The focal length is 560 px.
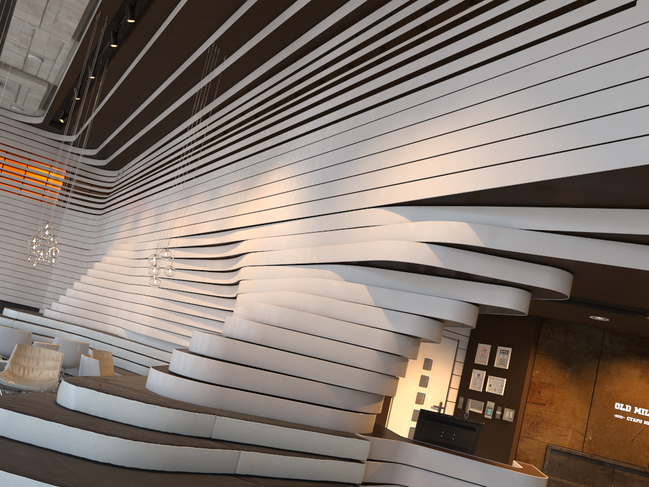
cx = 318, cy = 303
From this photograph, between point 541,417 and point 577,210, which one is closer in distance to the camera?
point 577,210

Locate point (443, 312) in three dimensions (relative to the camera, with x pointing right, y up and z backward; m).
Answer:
(1.02, -0.07, -4.55)

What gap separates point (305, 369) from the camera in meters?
4.51

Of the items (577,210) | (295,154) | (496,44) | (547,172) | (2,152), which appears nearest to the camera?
(547,172)

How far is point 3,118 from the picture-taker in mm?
15747

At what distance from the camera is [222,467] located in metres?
3.69

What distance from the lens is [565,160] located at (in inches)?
137

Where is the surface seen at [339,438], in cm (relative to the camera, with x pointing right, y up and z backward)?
(16, -103, -429)

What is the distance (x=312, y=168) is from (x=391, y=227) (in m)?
1.79

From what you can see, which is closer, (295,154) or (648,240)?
(648,240)

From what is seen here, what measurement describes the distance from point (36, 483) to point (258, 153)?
18.9 feet

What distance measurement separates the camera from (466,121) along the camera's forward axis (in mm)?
4307

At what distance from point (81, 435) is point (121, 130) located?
11739 mm

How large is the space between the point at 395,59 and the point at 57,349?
6.00m

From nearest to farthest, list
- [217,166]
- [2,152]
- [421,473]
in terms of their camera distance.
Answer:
[421,473] → [217,166] → [2,152]

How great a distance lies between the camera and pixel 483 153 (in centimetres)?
407

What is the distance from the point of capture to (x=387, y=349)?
184 inches

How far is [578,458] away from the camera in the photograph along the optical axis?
6496 mm

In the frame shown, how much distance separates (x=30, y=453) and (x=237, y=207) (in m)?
5.06

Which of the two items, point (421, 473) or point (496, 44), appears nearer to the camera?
point (496, 44)

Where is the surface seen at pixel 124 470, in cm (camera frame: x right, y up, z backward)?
(-114, -98, -329)

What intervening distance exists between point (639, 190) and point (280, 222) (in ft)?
13.1

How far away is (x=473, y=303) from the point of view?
4.58 metres
